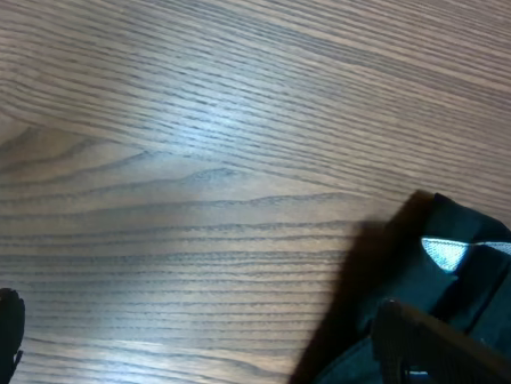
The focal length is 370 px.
[INFO] fingertips to the dark fabric seen at (500, 300): 26.0 centimeters
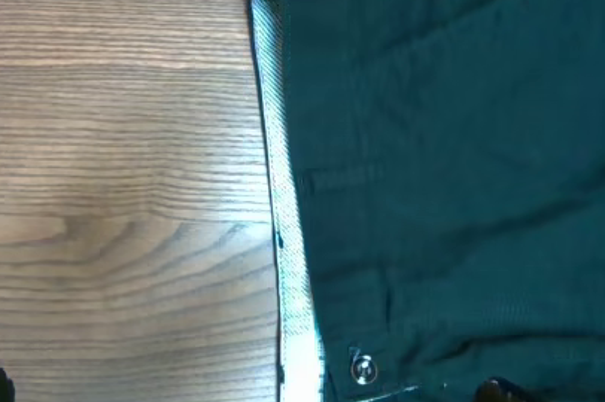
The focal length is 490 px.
[INFO] fingertips to the button seen at (364, 369): 21.0 centimeters
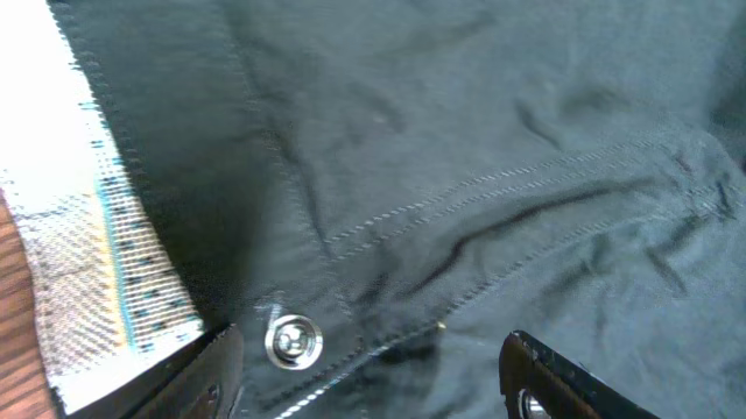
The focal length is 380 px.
[INFO] fingertips to the dark fabric seen at (417, 163): 7.1 centimeters
